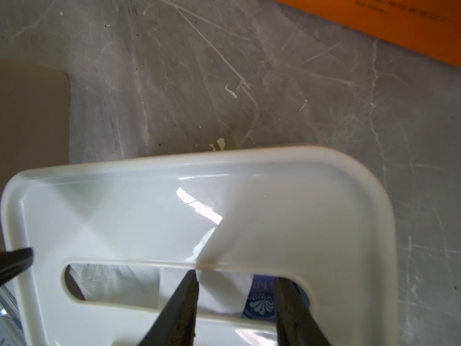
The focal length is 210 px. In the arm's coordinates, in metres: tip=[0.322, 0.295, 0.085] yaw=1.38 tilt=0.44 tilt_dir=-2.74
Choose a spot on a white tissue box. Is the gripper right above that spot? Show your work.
White tissue box: pixel (154, 208)
Where the gripper would land: (236, 272)
Error right in the picture: about -0.042 m
Error up in the picture: about 0.028 m
Picture right, in the arm's axes = (cos(yaw), sin(yaw)) = (cos(1.38), sin(1.38)) = (0.190, 0.982)
Picture up, in the arm's axes = (-sin(yaw), cos(yaw)) = (-0.982, 0.190)
Move = error right * picture right + error up * picture up = -0.042 * (0.190, 0.982) + 0.028 * (-0.982, 0.190) = (-0.035, -0.036) m
Target = tip + move = (0.322, 0.295) + (-0.035, -0.036) = (0.287, 0.259) m
Distance to move = sqrt((-0.035)^2 + (-0.036)^2) = 0.050 m
Lined up (within 0.02 m)? 0.050 >= 0.02, so no
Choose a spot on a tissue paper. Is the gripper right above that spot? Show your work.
Tissue paper: pixel (221, 292)
Where the gripper would land: (236, 272)
Error right in the picture: about -0.008 m
Error up in the picture: about -0.013 m
Picture right, in the arm's axes = (cos(yaw), sin(yaw)) = (cos(1.38), sin(1.38)) = (0.190, 0.982)
Picture up, in the arm's axes = (-sin(yaw), cos(yaw)) = (-0.982, 0.190)
Move = error right * picture right + error up * picture up = -0.008 * (0.190, 0.982) + (-0.013) * (-0.982, 0.190) = (0.011, -0.010) m
Target = tip + move = (0.322, 0.295) + (0.011, -0.010) = (0.333, 0.285) m
Distance to move = sqrt(0.011^2 + (-0.010)^2) = 0.015 m
Lined up (within 0.02 m)? 0.015 < 0.02, so yes
